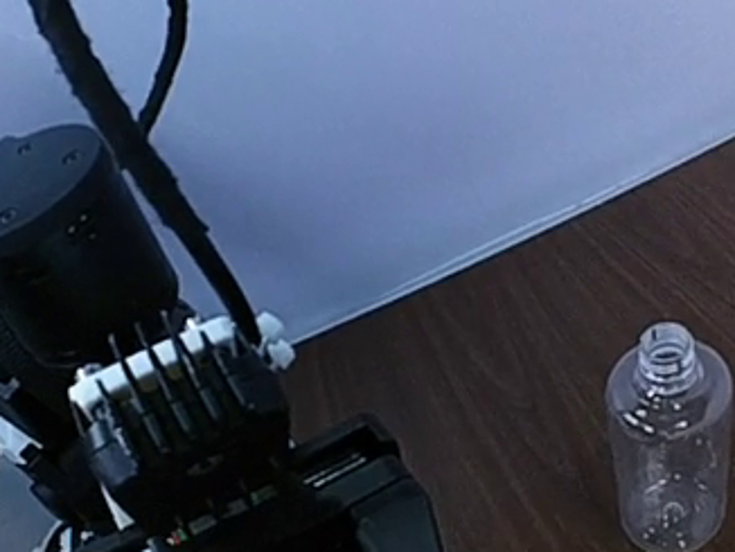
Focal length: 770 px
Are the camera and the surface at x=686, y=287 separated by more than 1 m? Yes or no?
No.

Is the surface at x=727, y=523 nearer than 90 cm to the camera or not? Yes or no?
Yes.

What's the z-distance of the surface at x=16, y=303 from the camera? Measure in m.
Estimated at 0.200 m.

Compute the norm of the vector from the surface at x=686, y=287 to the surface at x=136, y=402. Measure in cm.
About 55.4 cm apart.

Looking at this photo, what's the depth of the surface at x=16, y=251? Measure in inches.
Roughly 7.5 in from the viewpoint.

